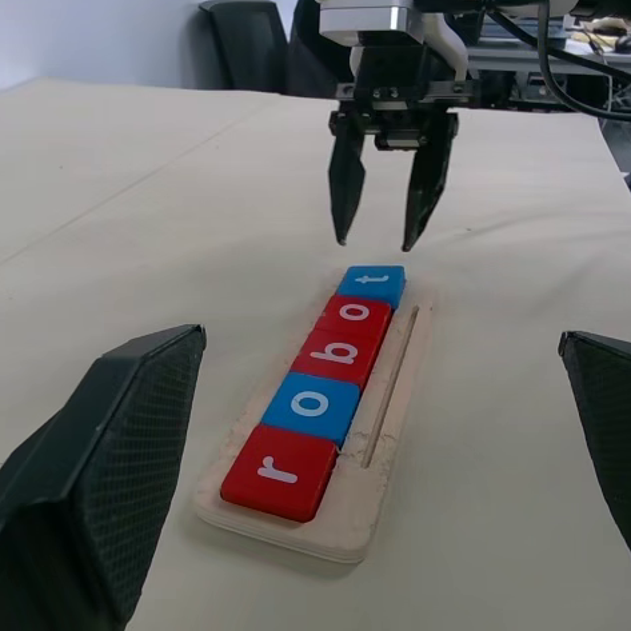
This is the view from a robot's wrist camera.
Can you estimate how wide the red block at column 280, row 471 actually is? Tell me briefly.

Best guess: 32 millimeters.

Teleop here, how wide is the blue block at column 310, row 404 so I can set the jaws? Answer in a sentence.

That'd be about 33 millimeters.

How far is the red block at column 280, row 471 to the blue block at column 310, row 404? Tell me briefly.

About 33 millimeters, straight-line.

